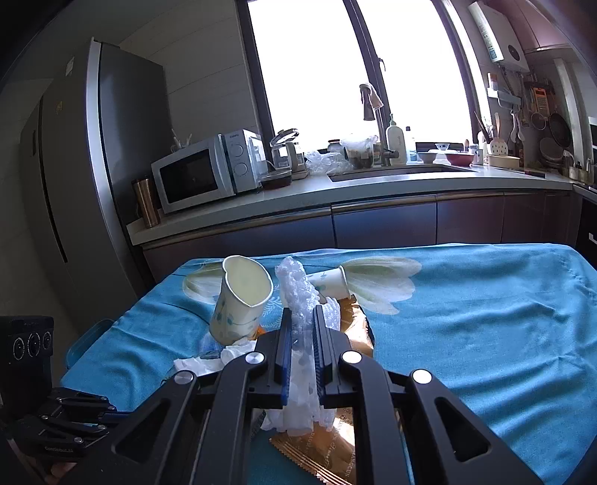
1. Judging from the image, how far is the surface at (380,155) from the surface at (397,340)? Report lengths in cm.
100.6 cm
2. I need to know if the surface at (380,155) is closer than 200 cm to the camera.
Yes
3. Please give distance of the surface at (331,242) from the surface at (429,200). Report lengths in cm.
33.5 cm
